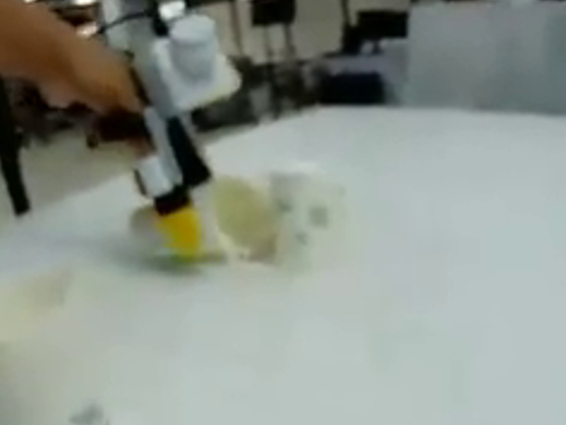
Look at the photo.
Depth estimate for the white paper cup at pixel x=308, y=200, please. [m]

That's 0.398 meters.

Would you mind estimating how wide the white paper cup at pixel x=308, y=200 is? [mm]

Looks like 58 millimeters.

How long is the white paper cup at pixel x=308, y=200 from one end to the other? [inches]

It comes to about 3.3 inches.

